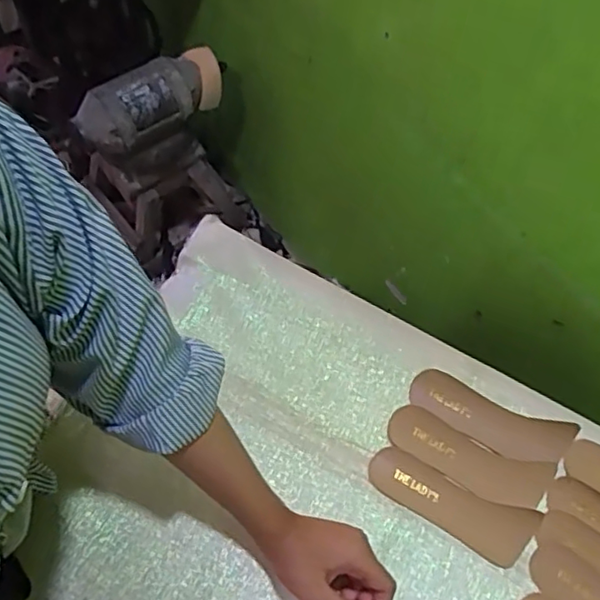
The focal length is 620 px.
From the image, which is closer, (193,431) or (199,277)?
(193,431)

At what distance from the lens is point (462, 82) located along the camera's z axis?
83.6 centimetres

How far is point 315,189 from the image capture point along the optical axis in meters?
1.296

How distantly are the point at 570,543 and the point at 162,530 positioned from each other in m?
0.361

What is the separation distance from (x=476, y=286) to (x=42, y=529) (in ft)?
2.437

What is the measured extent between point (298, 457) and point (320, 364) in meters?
0.096

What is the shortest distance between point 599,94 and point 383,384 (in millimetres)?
410

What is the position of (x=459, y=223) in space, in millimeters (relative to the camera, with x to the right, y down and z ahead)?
(249, -119, 962)

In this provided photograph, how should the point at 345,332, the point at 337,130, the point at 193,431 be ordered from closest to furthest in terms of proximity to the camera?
the point at 193,431 < the point at 345,332 < the point at 337,130

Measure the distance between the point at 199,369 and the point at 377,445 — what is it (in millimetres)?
218

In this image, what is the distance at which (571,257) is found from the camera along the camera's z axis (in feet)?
2.671

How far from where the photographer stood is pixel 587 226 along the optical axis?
77.3cm

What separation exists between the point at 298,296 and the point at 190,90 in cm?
64.2

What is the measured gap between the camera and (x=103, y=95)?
1.077m

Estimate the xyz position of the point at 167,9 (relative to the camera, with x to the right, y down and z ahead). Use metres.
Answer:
(-0.291, -0.640, 1.357)

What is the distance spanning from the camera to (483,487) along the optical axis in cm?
56.9

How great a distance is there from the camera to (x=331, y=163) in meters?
1.205

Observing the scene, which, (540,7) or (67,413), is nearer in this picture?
(67,413)

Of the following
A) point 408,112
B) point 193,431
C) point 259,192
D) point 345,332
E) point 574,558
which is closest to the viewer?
point 193,431

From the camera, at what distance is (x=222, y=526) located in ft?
1.785

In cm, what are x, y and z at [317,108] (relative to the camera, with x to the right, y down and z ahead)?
(3.2, -35.9, 115.7)

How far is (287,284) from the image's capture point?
659 mm

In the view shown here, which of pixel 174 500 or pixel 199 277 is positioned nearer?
pixel 174 500
